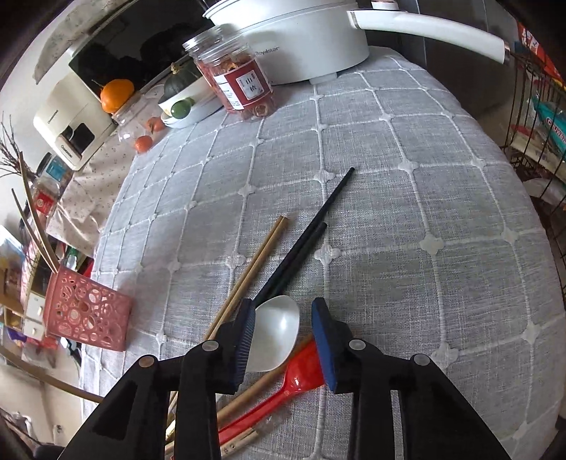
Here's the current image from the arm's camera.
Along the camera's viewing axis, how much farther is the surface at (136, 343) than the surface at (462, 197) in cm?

5.5

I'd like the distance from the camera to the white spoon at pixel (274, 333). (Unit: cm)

12.0

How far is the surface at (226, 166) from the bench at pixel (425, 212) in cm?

20.0

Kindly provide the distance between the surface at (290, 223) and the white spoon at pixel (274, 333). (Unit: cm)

8.2

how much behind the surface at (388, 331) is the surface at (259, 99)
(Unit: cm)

11.3

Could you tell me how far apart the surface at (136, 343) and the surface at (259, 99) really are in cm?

31.1

